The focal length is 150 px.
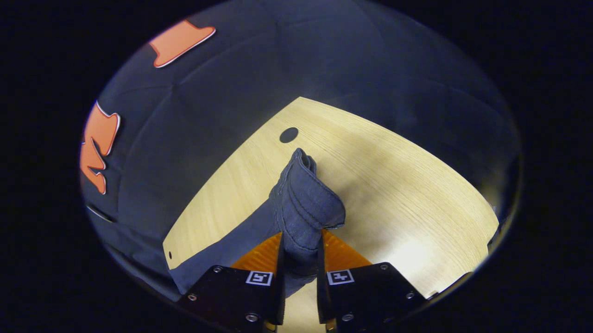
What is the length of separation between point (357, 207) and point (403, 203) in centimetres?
7.2

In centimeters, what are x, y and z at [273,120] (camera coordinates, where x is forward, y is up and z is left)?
(46.6, 18.8, 8.1)

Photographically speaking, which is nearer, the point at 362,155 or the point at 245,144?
the point at 362,155

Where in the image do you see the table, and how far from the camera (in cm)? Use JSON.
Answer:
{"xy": [394, 185], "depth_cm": 19.2}

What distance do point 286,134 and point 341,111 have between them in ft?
0.54

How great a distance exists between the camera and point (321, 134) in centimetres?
32.7

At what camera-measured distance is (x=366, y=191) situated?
0.696 feet

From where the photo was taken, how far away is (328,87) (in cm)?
43.9

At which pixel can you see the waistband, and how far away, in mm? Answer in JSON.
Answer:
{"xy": [303, 203], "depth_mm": 142}

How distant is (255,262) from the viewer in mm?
84

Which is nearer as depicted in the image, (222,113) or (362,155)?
(362,155)

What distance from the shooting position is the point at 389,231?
163 millimetres

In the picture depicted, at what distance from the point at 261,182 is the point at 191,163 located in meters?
0.27

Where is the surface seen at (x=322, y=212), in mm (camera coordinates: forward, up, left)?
(135, -46, -24)

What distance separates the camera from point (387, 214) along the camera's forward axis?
0.18 meters

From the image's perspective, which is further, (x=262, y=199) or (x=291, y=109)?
(x=291, y=109)

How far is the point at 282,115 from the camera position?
1.505 ft

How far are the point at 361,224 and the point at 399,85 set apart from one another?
0.54m

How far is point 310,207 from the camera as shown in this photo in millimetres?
138
